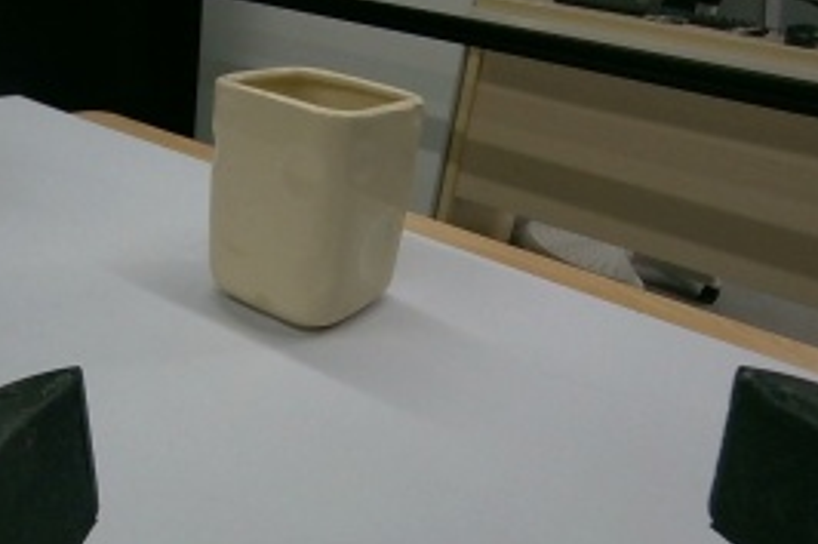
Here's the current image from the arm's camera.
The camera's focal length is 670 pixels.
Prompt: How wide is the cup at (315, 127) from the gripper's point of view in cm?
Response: I'd estimate 9.4 centimetres.

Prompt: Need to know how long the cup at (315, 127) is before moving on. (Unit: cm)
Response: I'd guess 13.4 centimetres.

